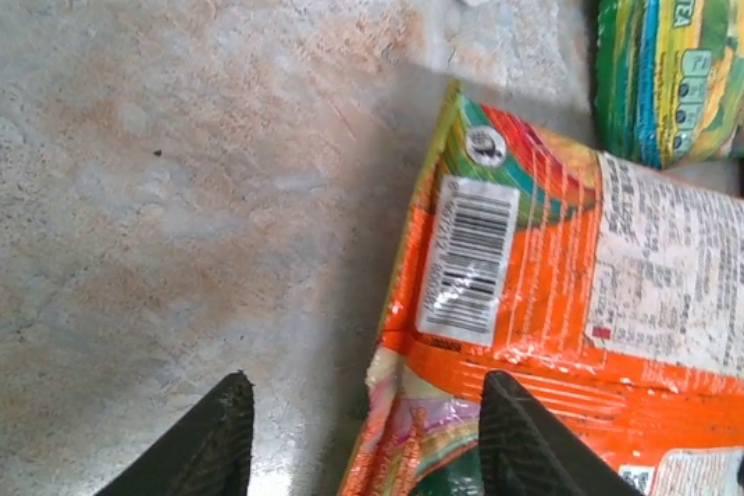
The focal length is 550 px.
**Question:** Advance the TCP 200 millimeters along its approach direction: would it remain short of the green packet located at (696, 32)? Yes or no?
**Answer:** no

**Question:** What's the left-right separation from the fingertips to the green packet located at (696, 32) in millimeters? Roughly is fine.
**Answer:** Looks like 105 millimeters to the right.

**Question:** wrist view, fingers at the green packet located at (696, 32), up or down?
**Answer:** Needs to go up.

